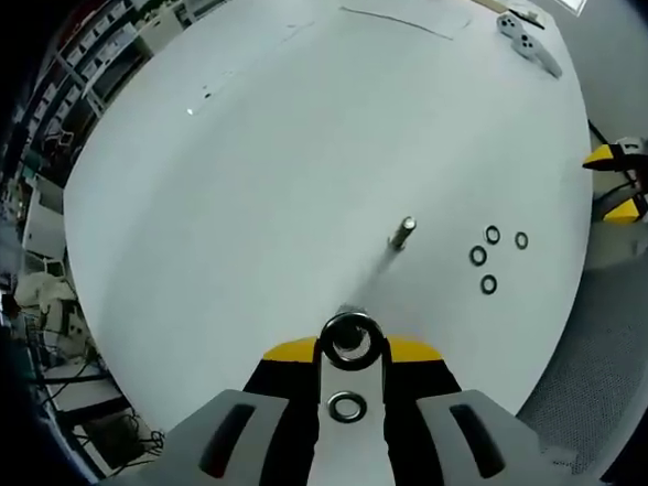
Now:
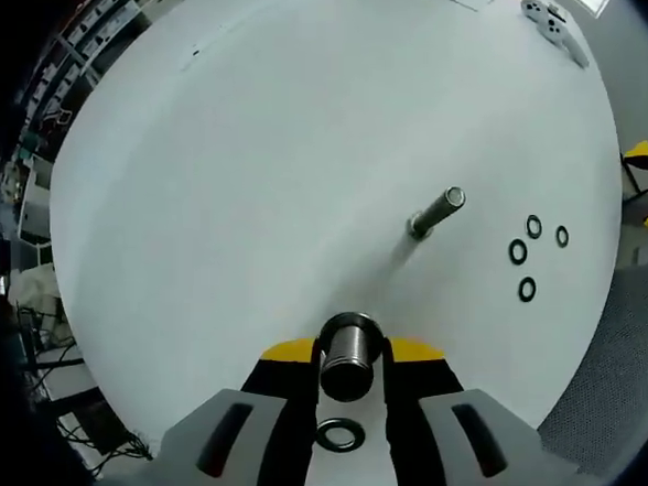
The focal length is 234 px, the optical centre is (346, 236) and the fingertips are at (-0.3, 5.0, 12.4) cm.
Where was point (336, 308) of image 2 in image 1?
[331, 311]
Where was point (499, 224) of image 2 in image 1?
[461, 235]
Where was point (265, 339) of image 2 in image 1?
[268, 342]
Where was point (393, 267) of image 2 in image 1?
[377, 274]
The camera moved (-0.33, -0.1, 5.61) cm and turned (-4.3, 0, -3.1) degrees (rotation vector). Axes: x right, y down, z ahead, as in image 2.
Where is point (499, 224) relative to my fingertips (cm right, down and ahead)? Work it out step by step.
Match in image 1: (461, 235)
Lens distortion: too large to triangulate
Estimated depth: about 14.1 cm
Right of the camera: about 10.9 cm
Down from the camera: about -0.9 cm
From the fingertips = (right, down, depth) - fingertips = (10.9, -0.9, 14.1) - (-0.3, 5.0, 12.4) = (11.2, -5.9, 1.7) cm
If I closed now, would that point be between the fingertips? no
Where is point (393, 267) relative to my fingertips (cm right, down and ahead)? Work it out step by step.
Match in image 1: (377, 274)
Lens distortion: small
Corrected for the turn = (377, 274) rotated by (4.3, 0, 3.1) degrees = (375, 258)
Parallax in x = 375 - 393 = -18 px
Pixels from centre = 375 - 346 = 29 px
Depth = (focal length * move right - pixels from centre * move ahead) / parallax = (234 * (-0.33) - 29 * 5.61) / (-18) = (-77.22 - 162.69) / (-18) = -239.91 / (-18) = 13.3 cm
Right of the camera = (x - centre x) * depth / focal length = (393 - 346) * 13.3 / 234 = 2.7 cm
Down from the camera = (y - centre y) * depth / focal length = (267 - 236) * 13.3 / 234 = 1.8 cm
From the fingertips = (right, down, depth) - fingertips = (2.7, 1.8, 13.3) - (-0.3, 5.0, 12.4) = (3.0, -3.2, 0.9) cm
If I closed now, would that point be between the fingertips? no
